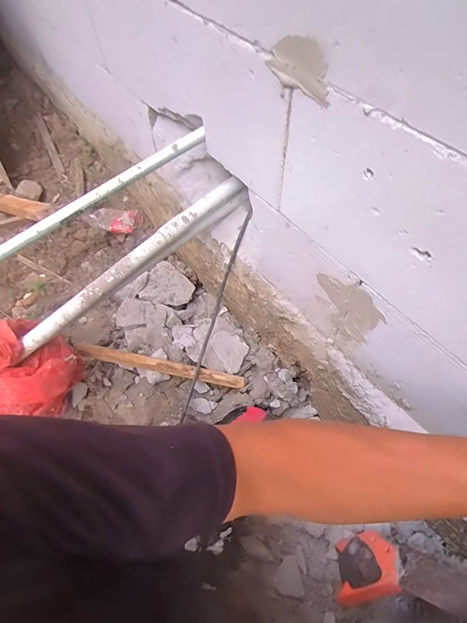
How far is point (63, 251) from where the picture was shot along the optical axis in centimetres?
107.7

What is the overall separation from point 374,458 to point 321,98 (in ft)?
1.16

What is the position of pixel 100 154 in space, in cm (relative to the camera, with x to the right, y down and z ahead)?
(-50.7, -59.6, 129.5)

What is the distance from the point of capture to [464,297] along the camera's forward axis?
355mm

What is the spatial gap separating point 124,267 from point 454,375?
56.3 centimetres

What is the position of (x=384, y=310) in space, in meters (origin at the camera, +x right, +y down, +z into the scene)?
(0.205, -0.002, 0.463)

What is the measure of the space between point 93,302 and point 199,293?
392 mm

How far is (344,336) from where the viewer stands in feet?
1.89

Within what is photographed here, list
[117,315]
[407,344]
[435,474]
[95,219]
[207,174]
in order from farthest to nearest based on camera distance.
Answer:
1. [95,219]
2. [117,315]
3. [207,174]
4. [407,344]
5. [435,474]

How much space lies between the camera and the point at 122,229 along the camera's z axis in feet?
3.65

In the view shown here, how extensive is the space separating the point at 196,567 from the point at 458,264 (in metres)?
0.53

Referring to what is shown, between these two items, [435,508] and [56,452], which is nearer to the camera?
[56,452]

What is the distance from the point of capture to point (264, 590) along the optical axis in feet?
2.15

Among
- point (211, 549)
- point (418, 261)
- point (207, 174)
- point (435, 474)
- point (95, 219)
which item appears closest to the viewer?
point (435, 474)

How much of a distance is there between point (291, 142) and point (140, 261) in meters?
0.37

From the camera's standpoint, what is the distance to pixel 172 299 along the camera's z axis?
0.90 meters

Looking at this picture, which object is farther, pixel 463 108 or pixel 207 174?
pixel 207 174

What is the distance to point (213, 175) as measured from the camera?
2.578 ft

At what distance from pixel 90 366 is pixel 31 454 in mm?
654

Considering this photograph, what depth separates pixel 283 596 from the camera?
643 millimetres

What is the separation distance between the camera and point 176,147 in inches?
23.95

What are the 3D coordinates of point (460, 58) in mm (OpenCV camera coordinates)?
(164, -183, 251)
